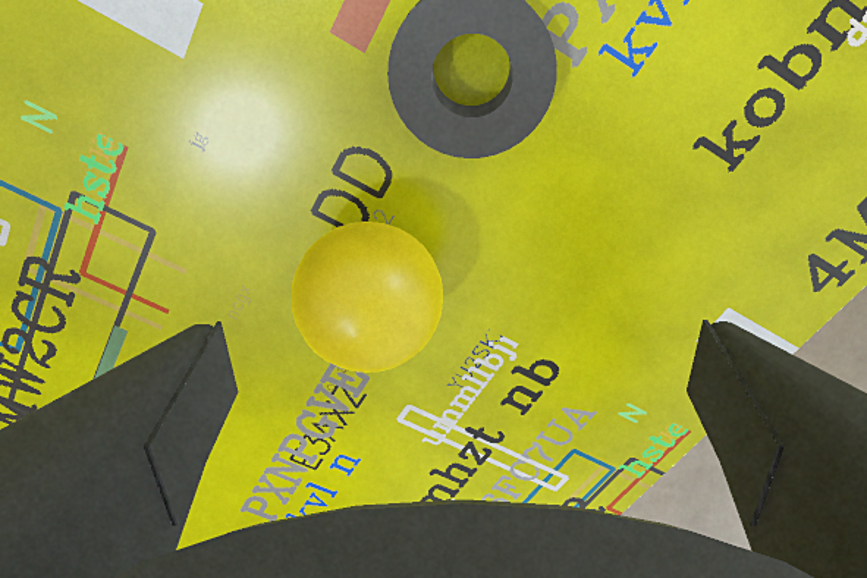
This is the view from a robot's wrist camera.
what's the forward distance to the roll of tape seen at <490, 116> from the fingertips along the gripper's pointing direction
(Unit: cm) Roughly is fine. ~16 centimeters
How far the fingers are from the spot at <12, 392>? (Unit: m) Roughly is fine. ~0.35 meters
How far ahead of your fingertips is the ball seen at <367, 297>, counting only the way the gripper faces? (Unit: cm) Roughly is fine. ~12 centimeters
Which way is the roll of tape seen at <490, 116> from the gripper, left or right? Right
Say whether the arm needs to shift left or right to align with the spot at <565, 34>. Right
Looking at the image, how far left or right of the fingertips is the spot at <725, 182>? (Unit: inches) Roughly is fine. Right by 5 inches
